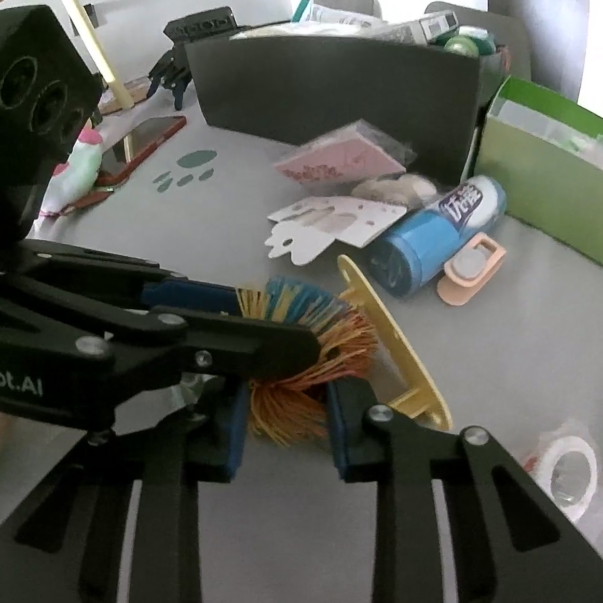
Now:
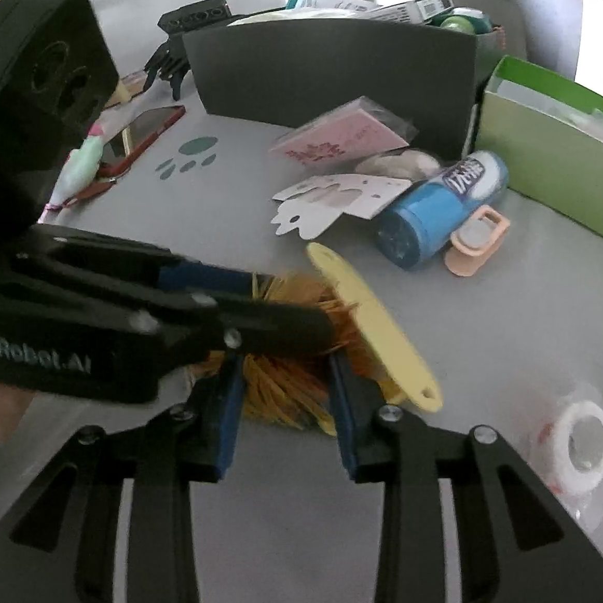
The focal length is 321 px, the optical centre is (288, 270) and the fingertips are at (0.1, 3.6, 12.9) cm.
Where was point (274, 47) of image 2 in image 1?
[275, 63]
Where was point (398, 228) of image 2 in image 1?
[390, 257]
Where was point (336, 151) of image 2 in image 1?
[333, 173]
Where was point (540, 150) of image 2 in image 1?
[541, 176]
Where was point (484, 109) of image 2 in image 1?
[485, 133]
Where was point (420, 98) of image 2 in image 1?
[420, 121]
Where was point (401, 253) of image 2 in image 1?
[393, 281]
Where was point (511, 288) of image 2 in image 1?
[504, 318]
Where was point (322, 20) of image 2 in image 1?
[324, 37]
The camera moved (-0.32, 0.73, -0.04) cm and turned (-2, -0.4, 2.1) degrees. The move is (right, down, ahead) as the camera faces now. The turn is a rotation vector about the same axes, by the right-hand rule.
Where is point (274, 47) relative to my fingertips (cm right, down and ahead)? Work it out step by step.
In image 1: (275, 63)
Lens distortion: too large to triangulate
Estimated depth ≈ 23.5 cm
Right of the camera ≈ -1.2 cm
Down from the camera ≈ -19.9 cm
From the fingertips = (right, down, depth) − fingertips = (-1.2, -19.9, 23.5) − (0.1, 3.6, 12.9) = (-1.3, -23.5, 10.6) cm
If I closed now, would that point be between the fingertips? no
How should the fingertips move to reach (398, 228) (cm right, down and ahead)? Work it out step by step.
In image 1: (390, 257)
Lens distortion: too large to triangulate
Estimated depth ≈ 15.5 cm
Right of the camera ≈ 5.6 cm
Down from the camera ≈ -2.1 cm
From the fingertips = (right, down, depth) − fingertips = (5.6, -2.1, 15.5) − (0.1, 3.6, 12.9) = (5.5, -5.7, 2.6) cm
If I closed now, would that point be between the fingertips? no
